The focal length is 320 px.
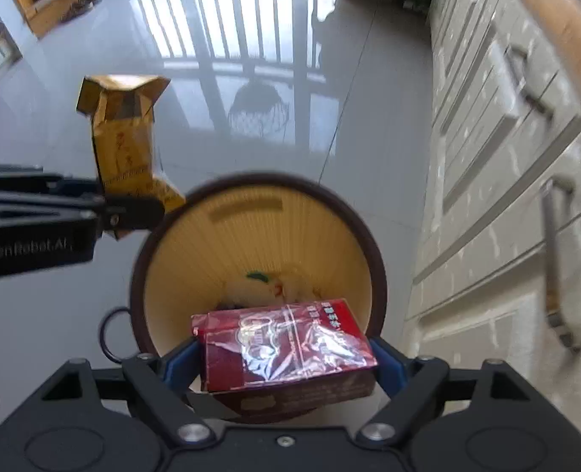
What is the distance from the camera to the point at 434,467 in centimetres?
4.0

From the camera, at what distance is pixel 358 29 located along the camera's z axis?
88.0 cm

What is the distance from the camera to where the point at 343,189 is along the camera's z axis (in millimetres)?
612

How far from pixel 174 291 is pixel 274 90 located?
59.8cm

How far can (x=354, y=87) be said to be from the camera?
74.4 cm

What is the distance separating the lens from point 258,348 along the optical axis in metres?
0.12

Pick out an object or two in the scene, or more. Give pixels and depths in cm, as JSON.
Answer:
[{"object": "red cigarette pack", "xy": [286, 347], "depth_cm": 11.9}, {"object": "yellow pack", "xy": [124, 134], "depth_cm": 14.4}, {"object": "bin", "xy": [362, 240], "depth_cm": 28.9}]

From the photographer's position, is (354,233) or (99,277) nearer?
(354,233)

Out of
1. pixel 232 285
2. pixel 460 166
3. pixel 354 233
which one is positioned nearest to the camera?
pixel 354 233

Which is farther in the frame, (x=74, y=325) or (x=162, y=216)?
(x=74, y=325)

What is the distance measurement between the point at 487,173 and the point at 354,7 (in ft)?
3.51

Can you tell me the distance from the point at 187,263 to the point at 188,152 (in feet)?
1.29

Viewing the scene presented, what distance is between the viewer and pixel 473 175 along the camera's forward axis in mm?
311

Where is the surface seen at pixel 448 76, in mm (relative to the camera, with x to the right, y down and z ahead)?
(308, -321, 509)

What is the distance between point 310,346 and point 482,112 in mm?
352

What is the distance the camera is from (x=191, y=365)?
0.11 metres

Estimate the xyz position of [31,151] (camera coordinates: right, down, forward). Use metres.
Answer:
(-0.824, -0.294, 0.731)

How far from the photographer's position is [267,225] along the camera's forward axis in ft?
1.31
